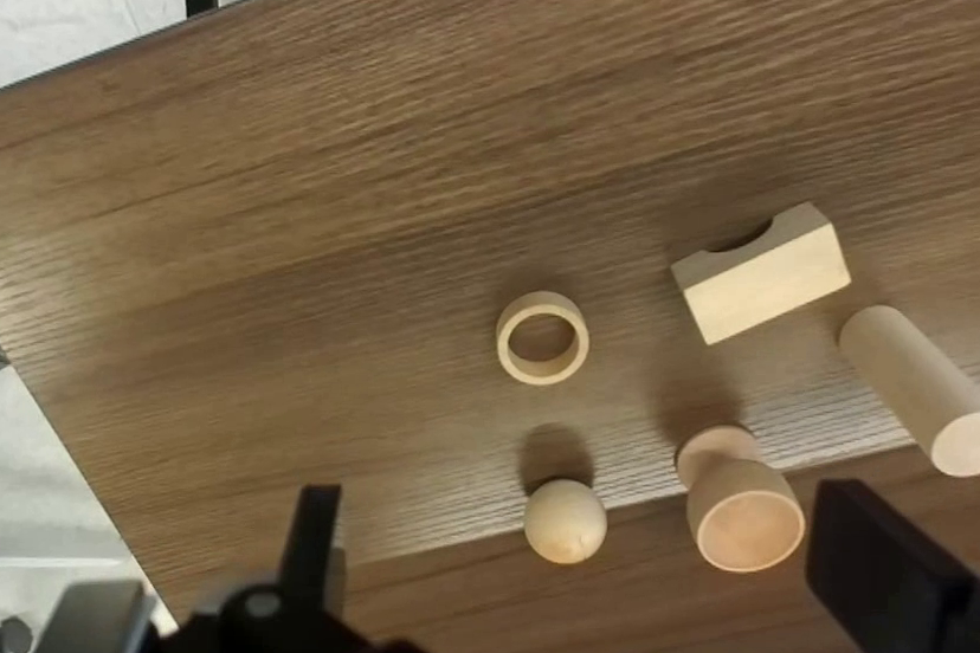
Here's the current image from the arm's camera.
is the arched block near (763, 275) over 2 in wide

no

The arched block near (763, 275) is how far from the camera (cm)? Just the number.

35.3

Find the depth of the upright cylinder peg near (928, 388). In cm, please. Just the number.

33.4

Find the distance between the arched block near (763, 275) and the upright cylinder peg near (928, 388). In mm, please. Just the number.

76

